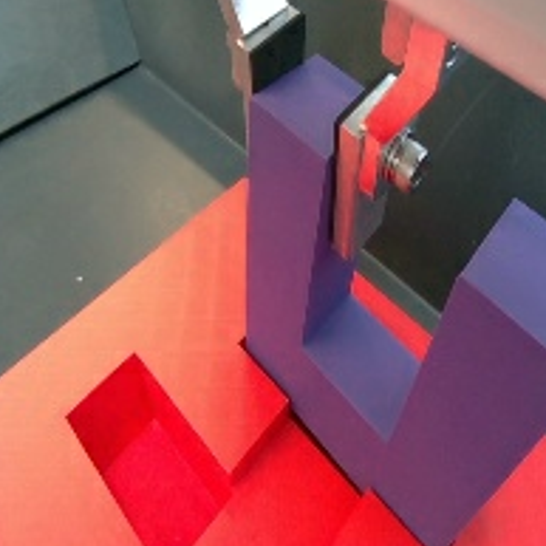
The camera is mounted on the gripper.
Compared with the spot at pixel (x=281, y=355), is the spot at pixel (x=128, y=250) closer to the camera? no
Measure the spot at pixel (x=120, y=488) to the spot at pixel (x=289, y=504), straight line. roughly 3.5 inches
Which is further off, the spot at pixel (x=137, y=391) or the spot at pixel (x=504, y=12)? the spot at pixel (x=137, y=391)
